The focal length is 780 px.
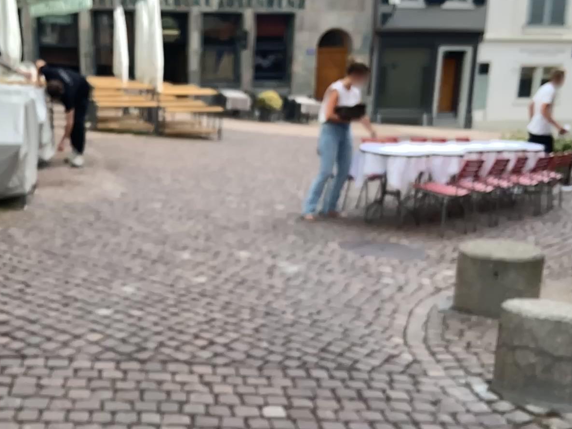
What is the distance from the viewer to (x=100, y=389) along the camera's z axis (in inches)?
126

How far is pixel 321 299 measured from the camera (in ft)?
16.2

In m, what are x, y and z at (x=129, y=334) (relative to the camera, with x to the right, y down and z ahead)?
(-0.80, 0.62, 3.89)

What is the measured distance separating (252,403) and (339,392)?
16.9 inches

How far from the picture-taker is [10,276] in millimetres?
4706

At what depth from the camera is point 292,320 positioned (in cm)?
443

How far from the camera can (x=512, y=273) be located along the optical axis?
484cm

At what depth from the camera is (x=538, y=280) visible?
16.0 ft

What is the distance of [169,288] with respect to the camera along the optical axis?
479cm

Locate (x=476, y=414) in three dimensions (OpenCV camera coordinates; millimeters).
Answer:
(792, 834, 3287)

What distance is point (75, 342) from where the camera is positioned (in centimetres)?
371

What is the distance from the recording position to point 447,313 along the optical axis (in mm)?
4888

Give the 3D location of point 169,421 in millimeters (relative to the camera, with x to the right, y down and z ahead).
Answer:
(-450, 806, 2957)
